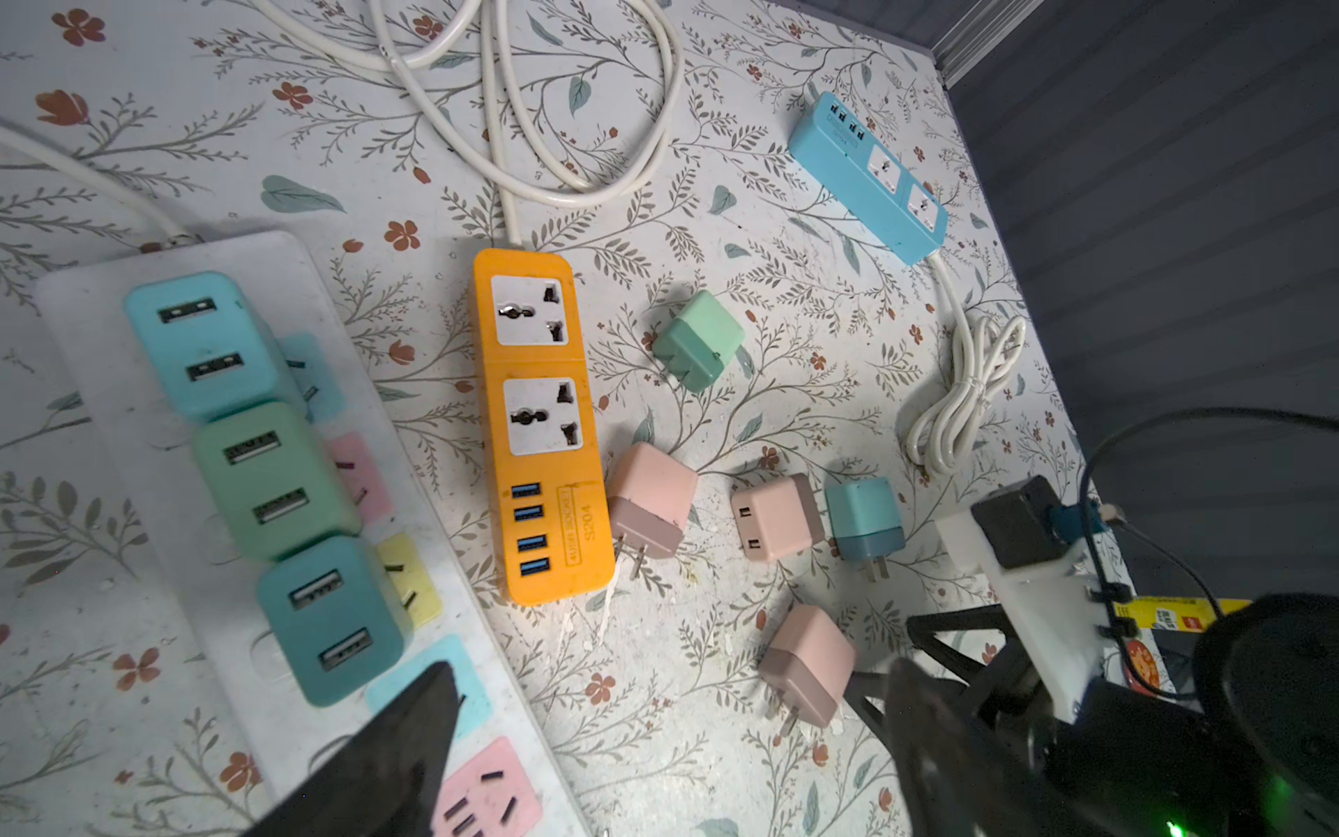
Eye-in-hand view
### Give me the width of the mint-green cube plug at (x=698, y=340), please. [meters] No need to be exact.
0.05 meters.

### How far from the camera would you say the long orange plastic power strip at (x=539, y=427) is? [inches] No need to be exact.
9 inches.

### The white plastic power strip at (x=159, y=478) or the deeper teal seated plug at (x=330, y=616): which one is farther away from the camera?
The white plastic power strip.

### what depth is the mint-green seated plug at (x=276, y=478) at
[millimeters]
137 millimeters.

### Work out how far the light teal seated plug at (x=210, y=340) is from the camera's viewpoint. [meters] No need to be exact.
0.14 meters.

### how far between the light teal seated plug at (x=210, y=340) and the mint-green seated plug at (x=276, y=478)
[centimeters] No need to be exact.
4 centimeters.

